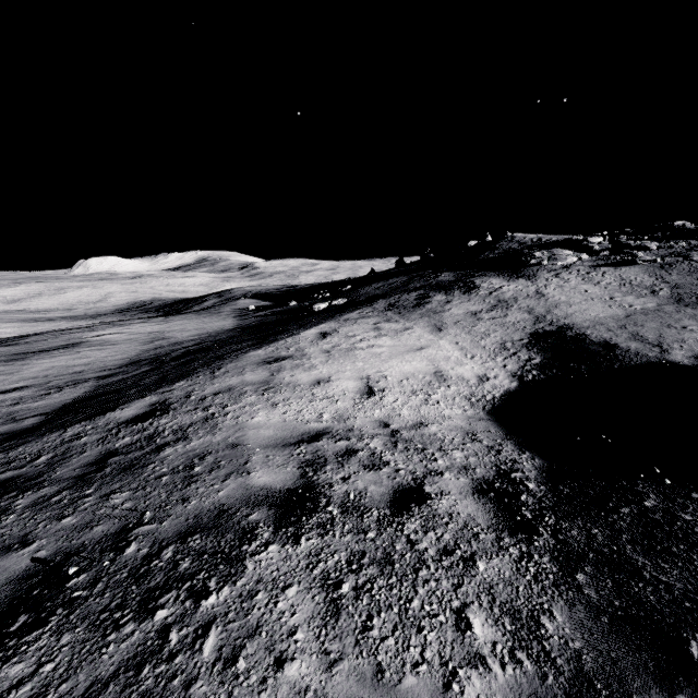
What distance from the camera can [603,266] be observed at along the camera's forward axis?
19.4 meters

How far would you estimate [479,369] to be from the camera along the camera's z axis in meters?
9.27

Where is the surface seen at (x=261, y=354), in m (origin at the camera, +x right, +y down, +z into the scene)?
(-2.35, 0.16, 9.34)

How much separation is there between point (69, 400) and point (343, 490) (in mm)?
7684

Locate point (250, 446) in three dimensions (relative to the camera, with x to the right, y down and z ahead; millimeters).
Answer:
(-1326, 1311, 4688)

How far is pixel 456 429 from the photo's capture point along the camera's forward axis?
5980 mm

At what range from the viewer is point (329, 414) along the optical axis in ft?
20.3

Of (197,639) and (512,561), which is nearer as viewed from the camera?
(197,639)

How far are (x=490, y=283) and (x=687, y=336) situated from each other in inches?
379

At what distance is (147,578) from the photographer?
2547 mm

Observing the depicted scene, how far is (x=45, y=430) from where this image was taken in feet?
19.6

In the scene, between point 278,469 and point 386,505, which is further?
point 278,469

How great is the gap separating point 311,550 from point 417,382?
18.3 ft

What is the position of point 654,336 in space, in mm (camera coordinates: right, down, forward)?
(8909, -365, 10164)

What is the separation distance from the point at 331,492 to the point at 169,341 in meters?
14.3

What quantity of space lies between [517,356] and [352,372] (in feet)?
17.0

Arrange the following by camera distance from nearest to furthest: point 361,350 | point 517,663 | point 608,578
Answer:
point 517,663 < point 608,578 < point 361,350

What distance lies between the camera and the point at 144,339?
53.5 ft

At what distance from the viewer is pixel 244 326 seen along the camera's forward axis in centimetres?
1898

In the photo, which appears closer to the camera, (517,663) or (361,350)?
(517,663)

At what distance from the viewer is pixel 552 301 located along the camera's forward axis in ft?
48.4

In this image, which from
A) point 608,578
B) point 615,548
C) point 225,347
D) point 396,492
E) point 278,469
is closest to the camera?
point 608,578

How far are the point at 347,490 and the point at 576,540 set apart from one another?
7.00 feet
